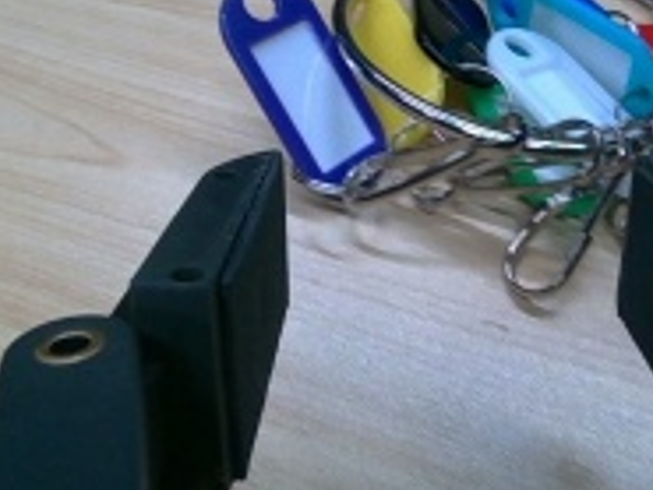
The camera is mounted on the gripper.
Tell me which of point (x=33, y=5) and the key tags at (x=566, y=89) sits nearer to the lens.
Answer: the key tags at (x=566, y=89)
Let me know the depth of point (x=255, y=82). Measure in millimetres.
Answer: 146 mm
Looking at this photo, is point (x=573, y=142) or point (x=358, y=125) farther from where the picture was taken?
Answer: point (x=358, y=125)
